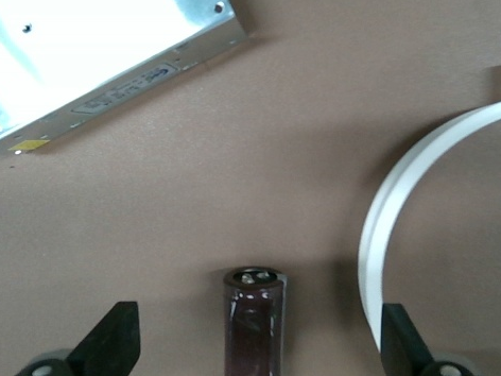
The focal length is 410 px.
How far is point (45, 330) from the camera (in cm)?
21.8
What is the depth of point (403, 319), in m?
0.135
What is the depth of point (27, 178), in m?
0.211
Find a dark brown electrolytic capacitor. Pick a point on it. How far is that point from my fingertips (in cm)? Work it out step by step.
Where the fingertips would meet: at (259, 325), depth ≈ 16.4 cm
Dark brown electrolytic capacitor: at (255, 288), depth ≈ 18.8 cm
Forward = object depth − fingertip depth = 18.8 − 16.4 = 2.4 cm
Right of the fingertips ≈ -0.4 cm
Down from the fingertips ≈ -0.8 cm
Total distance = √(forward² + right² + down²) = √(2.4² + (-0.4)² + (-0.8)²) = 2.6 cm
